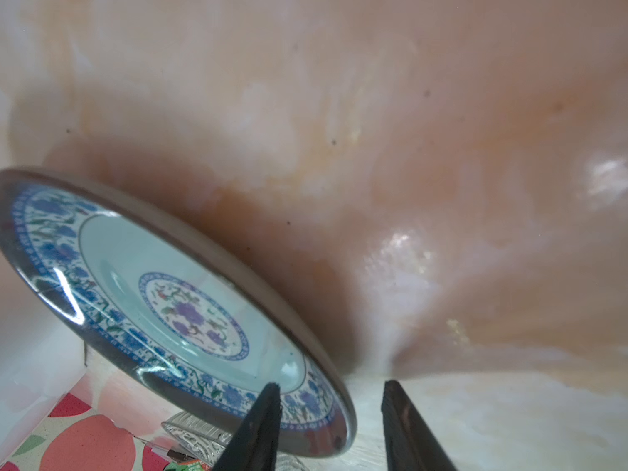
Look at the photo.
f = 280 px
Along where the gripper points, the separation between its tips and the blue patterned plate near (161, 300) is 0.034m.
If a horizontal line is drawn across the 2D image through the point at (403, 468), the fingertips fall above it.
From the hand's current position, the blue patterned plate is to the left.
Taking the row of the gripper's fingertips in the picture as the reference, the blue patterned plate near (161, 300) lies above it.
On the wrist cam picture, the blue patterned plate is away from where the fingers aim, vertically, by 0.013m up.
